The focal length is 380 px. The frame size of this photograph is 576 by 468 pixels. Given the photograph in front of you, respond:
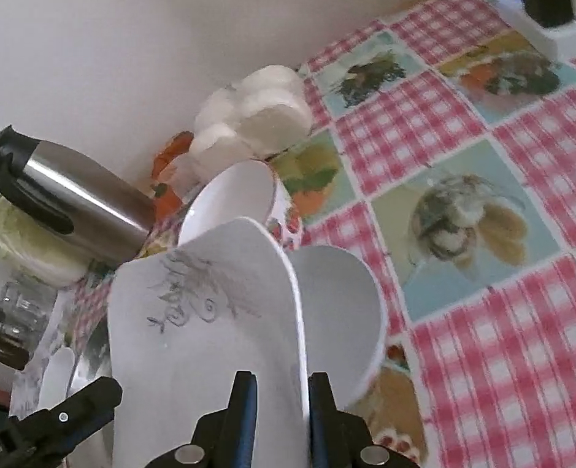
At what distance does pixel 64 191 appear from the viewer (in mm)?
438

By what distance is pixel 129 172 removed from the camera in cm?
64.7

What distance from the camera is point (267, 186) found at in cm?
32.1

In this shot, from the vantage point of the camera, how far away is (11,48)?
43.0cm

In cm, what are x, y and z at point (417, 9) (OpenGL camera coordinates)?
(16.8, 29.8, -41.0)

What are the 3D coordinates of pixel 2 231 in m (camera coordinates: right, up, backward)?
(-0.450, 0.020, -0.473)

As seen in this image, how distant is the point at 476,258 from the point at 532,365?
80 millimetres

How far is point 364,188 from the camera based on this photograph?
319 millimetres

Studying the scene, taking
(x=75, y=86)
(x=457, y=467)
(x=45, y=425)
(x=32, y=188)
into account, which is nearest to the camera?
(x=45, y=425)

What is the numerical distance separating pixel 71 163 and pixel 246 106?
263mm

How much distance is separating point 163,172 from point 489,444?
18.71 inches

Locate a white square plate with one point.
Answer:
(202,342)

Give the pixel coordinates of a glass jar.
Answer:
[18, 324]

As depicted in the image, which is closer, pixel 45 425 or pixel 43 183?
pixel 45 425

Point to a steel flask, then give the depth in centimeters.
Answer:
[67,195], 44.1 centimeters

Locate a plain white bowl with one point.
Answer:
(343, 318)

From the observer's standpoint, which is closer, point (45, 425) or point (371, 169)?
point (45, 425)

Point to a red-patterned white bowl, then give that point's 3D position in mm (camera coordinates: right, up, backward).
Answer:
(227, 195), at (-57, 37, -354)

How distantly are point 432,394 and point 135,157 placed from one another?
60.5 centimetres

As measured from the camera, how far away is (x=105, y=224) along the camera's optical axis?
48.6 cm

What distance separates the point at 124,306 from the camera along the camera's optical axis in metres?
0.20

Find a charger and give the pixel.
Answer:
(546, 5)

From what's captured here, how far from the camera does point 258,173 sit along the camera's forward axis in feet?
1.06
